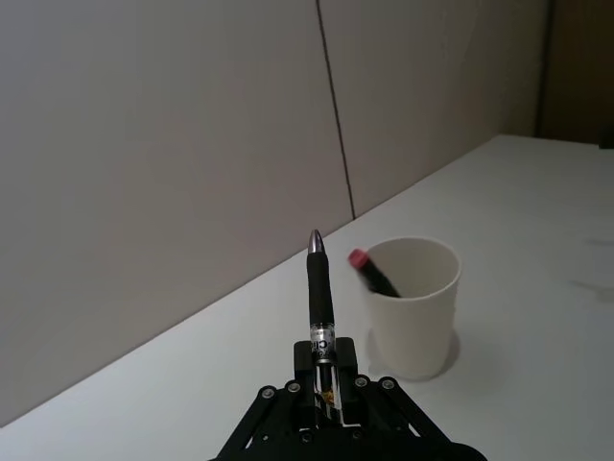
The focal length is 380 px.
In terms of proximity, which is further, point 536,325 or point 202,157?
point 202,157

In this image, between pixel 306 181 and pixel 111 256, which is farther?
pixel 306 181

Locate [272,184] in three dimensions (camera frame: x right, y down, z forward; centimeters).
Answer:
(-4.7, -5.4, 50.7)

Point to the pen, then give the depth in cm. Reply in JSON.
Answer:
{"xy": [318, 284], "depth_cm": 18.6}

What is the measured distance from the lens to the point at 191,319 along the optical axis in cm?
47.3

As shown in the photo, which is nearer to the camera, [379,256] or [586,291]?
[379,256]

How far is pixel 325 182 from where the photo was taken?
0.560m

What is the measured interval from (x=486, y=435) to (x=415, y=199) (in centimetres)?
40.1

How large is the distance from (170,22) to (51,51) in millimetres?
112

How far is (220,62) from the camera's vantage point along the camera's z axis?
1.374 feet

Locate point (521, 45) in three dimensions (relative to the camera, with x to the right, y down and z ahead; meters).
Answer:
(0.405, -0.341, 0.712)

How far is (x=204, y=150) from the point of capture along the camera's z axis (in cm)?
43.7

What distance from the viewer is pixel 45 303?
38.1cm

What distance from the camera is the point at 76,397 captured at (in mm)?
394

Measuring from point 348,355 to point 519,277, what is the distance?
0.347m

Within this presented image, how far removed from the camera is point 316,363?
0.166 m

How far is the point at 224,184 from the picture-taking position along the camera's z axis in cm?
46.6

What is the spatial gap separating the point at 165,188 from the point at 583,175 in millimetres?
625
